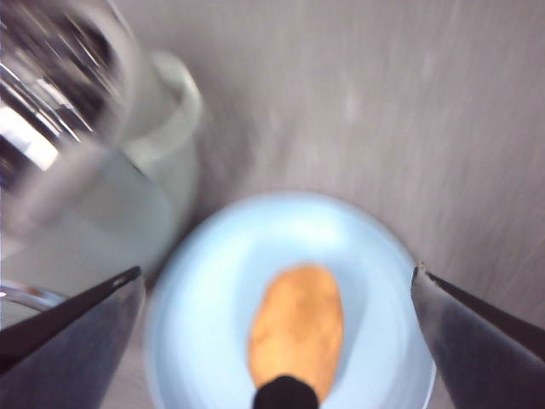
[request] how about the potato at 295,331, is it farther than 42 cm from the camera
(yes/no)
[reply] no
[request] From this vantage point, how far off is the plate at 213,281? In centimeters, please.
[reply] 30.8 cm
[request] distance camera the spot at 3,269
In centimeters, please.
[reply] 20.5 cm
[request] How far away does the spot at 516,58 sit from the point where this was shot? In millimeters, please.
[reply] 380 mm
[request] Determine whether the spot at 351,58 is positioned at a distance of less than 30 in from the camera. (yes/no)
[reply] yes
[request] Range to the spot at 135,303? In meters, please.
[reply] 0.121 m
